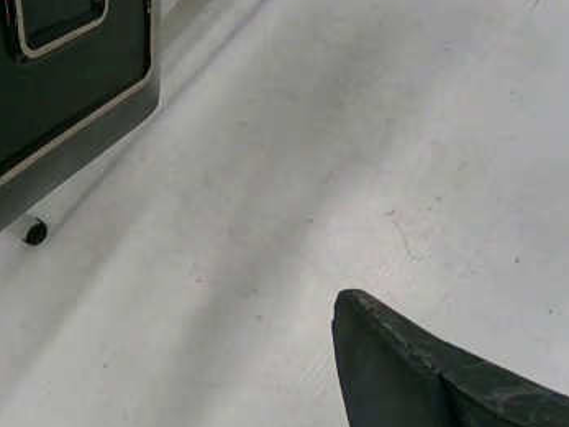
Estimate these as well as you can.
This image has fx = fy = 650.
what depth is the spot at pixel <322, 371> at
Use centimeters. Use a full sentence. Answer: In this image, the depth of the spot at pixel <322, 371> is roughly 44.6 centimetres.
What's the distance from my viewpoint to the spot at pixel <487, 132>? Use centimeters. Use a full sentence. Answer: The spot at pixel <487, 132> appears at a camera distance of 48.7 centimetres.
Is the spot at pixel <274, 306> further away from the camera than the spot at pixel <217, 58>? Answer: no
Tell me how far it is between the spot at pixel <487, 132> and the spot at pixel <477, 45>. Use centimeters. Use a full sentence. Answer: From the spot at pixel <487, 132> to the spot at pixel <477, 45> it is 7.3 centimetres.
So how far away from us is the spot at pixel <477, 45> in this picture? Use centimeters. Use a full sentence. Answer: The spot at pixel <477, 45> sits 51.2 centimetres from the camera.
